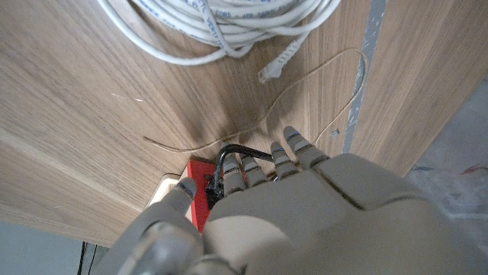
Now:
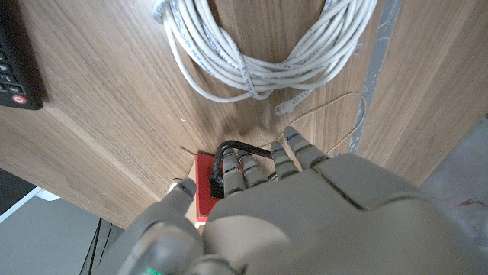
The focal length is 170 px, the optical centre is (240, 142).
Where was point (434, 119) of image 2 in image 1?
[439, 79]
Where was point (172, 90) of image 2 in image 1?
[114, 56]
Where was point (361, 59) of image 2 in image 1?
[360, 0]
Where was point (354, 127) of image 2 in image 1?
[353, 95]
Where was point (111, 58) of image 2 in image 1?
out of view
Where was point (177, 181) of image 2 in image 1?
[149, 181]
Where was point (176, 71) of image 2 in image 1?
[112, 25]
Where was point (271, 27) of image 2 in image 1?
out of view
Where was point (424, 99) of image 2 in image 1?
[430, 54]
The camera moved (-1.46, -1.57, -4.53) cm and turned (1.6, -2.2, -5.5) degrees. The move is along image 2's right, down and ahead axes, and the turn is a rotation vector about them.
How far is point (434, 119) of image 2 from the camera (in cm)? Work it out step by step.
Same point in image 1: (439, 79)
Lens distortion: small, but non-square pixels can throw off triangulation
Depth ≈ 30.5 cm
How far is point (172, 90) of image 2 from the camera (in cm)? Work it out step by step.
Same point in image 1: (114, 56)
Lens distortion: small, but non-square pixels can throw off triangulation
Depth ≈ 18.5 cm
